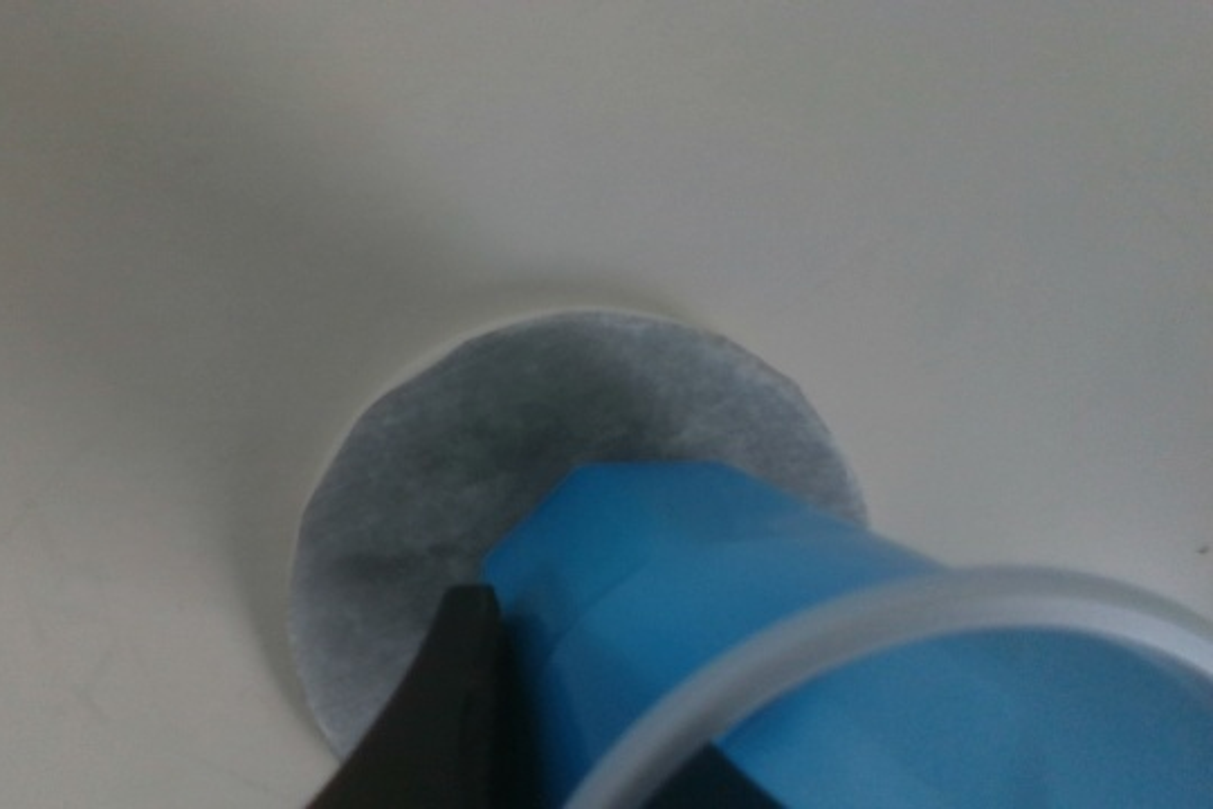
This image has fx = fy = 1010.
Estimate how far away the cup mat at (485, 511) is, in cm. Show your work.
Physical span ≈ 7.7 cm
Edges: (290, 599), (786, 377)
Apparent span = sqrt((786 - 290)^2 + (599 - 377)^2) = 543 px
Depth = focal length * physical span / apparent span = 1010 * 7.7 / 543 = 14.3 cm
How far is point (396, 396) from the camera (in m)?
0.14
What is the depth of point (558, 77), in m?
0.14
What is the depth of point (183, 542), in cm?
14.9
